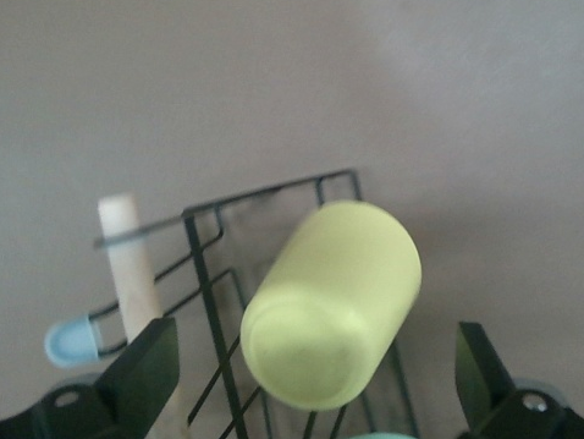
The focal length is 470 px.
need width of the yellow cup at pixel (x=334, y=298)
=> about 5.6 centimeters
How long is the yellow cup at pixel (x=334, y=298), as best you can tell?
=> about 9.2 centimeters
